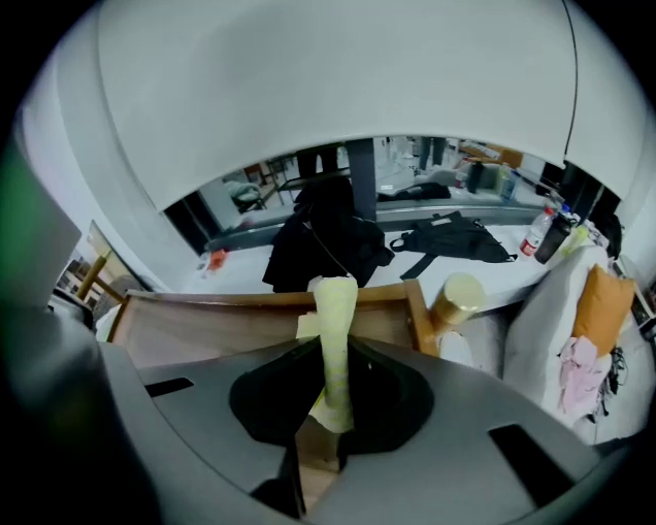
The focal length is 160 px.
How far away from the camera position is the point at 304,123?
11.70 inches

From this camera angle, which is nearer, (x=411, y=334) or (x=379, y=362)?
(x=379, y=362)

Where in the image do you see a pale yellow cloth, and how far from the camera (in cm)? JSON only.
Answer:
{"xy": [334, 329], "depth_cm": 9.3}

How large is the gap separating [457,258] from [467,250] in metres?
0.047

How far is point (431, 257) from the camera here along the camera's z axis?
1.587ft

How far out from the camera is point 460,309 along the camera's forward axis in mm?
64

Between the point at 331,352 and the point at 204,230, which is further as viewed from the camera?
the point at 204,230

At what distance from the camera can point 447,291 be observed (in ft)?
0.229

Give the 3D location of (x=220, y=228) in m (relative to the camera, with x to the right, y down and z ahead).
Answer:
(-0.728, -0.228, 0.928)

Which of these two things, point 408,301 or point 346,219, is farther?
point 346,219

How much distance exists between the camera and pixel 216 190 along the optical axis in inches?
35.17

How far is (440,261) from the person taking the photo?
0.464 m

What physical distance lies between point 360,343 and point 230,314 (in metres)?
0.142

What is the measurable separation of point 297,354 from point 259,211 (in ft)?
3.919

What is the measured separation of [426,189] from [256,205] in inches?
54.86

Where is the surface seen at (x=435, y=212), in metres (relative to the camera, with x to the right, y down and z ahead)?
(0.441, -0.204, 0.545)

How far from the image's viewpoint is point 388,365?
2.42 inches

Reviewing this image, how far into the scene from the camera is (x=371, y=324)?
0.113 m
